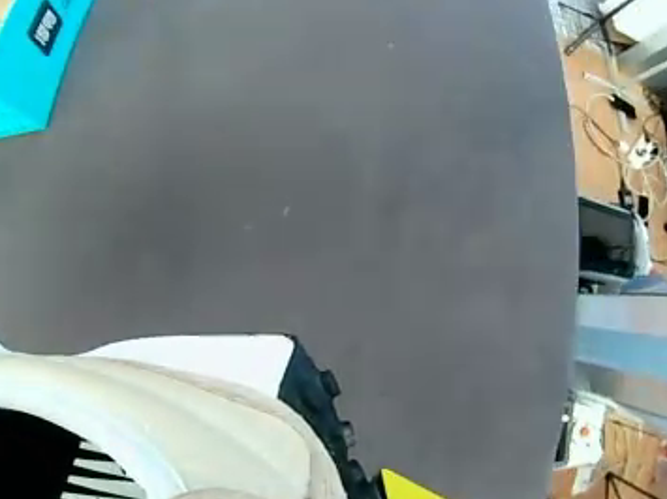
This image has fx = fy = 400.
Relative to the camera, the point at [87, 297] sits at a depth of 351 millimeters.
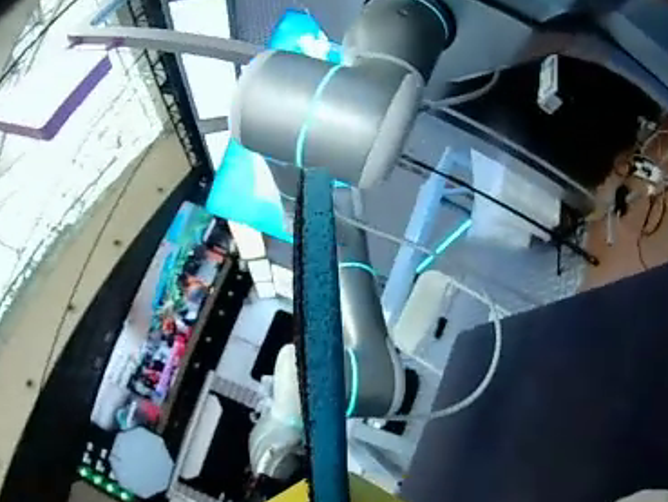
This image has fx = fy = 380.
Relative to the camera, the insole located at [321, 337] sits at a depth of 74 millimeters.
